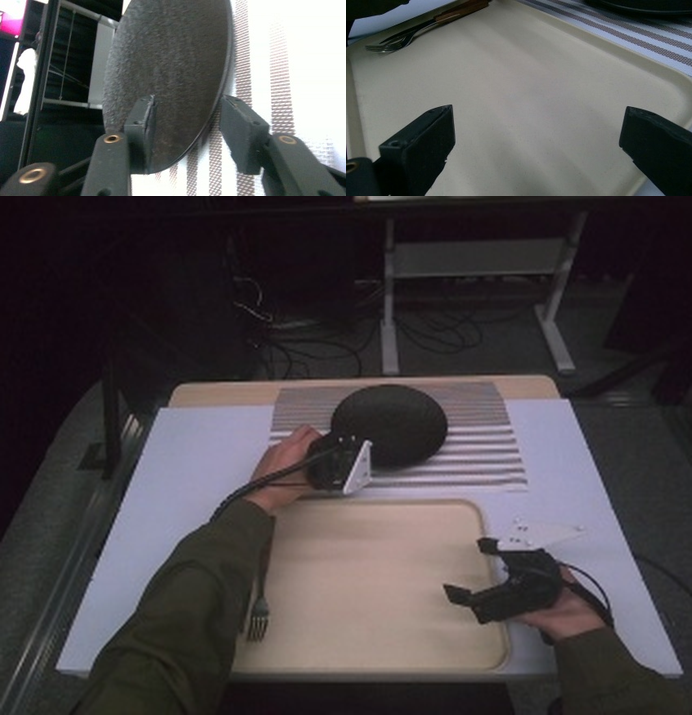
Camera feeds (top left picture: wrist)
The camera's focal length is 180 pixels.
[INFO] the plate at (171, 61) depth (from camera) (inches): 6.7
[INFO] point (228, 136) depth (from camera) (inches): 3.6
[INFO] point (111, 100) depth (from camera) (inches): 9.5
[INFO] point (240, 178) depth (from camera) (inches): 4.5
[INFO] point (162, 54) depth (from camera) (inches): 7.2
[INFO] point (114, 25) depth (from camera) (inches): 60.8
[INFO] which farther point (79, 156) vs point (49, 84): point (49, 84)
